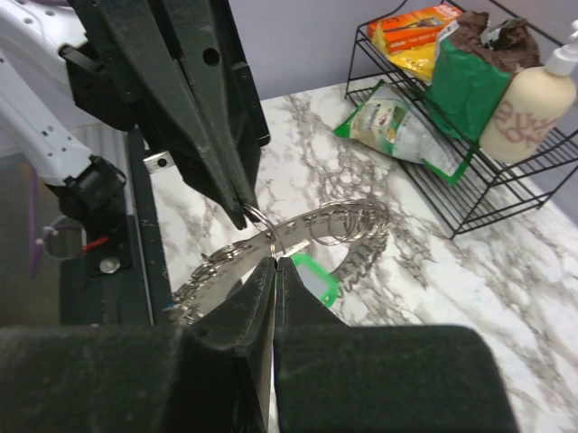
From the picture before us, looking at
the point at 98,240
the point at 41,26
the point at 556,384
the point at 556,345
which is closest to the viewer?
the point at 41,26

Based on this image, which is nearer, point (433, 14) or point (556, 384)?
point (556, 384)

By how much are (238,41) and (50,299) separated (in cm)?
53.2

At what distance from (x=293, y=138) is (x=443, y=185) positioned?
0.319 meters

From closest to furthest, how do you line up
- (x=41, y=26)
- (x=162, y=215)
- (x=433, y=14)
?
(x=41, y=26) → (x=162, y=215) → (x=433, y=14)

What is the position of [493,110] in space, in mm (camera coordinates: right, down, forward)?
(292, -156, 508)

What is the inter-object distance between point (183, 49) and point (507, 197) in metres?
0.688

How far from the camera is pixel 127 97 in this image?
189mm

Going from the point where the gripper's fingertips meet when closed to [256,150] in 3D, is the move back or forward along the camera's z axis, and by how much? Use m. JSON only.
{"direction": "forward", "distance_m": 0.069}

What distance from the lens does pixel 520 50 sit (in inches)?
18.69

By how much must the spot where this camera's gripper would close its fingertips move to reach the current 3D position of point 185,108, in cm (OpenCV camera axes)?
(-4.3, -7.0, 1.4)

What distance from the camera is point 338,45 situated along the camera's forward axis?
83.8 centimetres

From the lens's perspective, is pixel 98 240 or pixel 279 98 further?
pixel 279 98

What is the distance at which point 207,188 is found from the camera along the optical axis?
196mm

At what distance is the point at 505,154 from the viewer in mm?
513

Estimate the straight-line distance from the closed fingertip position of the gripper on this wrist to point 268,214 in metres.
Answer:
0.497

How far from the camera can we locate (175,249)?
59.9 centimetres

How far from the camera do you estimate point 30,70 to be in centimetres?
65.5

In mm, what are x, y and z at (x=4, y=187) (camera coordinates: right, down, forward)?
(-551, -60, 674)

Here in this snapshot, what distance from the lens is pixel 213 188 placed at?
0.190m

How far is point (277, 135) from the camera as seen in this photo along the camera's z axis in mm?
769

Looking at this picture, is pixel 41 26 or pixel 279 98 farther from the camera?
pixel 279 98

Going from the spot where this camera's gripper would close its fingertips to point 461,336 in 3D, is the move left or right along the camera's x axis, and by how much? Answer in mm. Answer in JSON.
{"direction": "right", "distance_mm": 22}

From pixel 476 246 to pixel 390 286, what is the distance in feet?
0.584

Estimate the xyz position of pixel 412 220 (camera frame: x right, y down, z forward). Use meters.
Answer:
(0.218, 0.004, 0.640)

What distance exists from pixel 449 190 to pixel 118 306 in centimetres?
61.2
